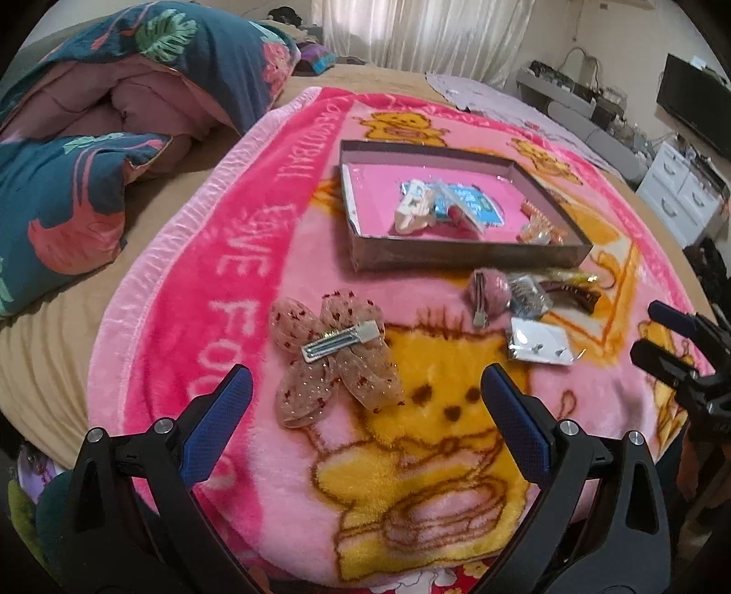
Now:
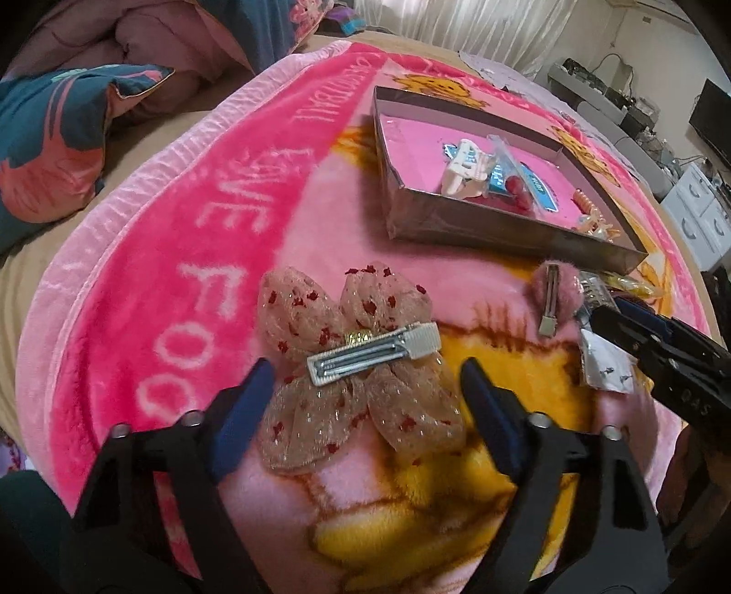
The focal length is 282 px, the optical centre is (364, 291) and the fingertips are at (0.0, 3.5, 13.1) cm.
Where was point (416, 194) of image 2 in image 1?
[367, 239]
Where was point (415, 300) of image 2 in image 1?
[366, 309]
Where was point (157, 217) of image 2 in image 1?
[185, 269]
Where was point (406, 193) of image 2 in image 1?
[360, 240]
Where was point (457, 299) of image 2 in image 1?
[404, 307]
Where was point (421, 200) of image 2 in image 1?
[372, 242]
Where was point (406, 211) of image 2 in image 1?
[363, 251]
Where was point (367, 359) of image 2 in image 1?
[336, 345]
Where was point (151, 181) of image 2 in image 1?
[174, 240]
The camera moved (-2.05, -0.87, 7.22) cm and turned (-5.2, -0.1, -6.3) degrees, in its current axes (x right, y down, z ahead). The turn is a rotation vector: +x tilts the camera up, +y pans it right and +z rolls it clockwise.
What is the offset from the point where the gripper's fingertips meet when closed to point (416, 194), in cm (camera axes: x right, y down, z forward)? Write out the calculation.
Same point in image 1: (367, 239)
Lens distortion: too large to triangulate
Depth: about 14.6 cm
Right of the camera: about 2.8 cm
Down from the camera: about -5.3 cm
Offset = (right, down, depth) - fingertips = (2.8, -5.3, 14.6) - (0.0, 3.5, 13.1) = (2.8, -8.8, 1.5) cm
Between the fingers? no
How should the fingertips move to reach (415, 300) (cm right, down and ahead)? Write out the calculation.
Same point in image 1: (366, 309)
Lens distortion: small
Corrected for the turn = (366, 309) rotated by (5.2, 0.1, 6.3) degrees = (366, 284)
Disparity in x = 366 - 415 = -49 px
Pixels from centre = 366 - 364 = 2 px
Depth = (focal length * move right - pixels from centre * move ahead) / disparity = (282 * (-2.05) - 2 * 7.22) / (-49) = (-578.1 - 14.44) / (-49) = -592.54 / (-49) = 12.1 cm
Right of the camera = (x - centre x) * depth / focal length = (415 - 364) * 12.1 / 282 = 2.2 cm
Down from the camera = (y - centre y) * depth / focal length = (300 - 291) * 12.1 / 282 = 0.4 cm
Offset = (right, down, depth) - fingertips = (2.2, 0.4, 12.1) - (0.0, 3.5, 13.1) = (2.2, -3.1, -1.0) cm
Between the fingers? no
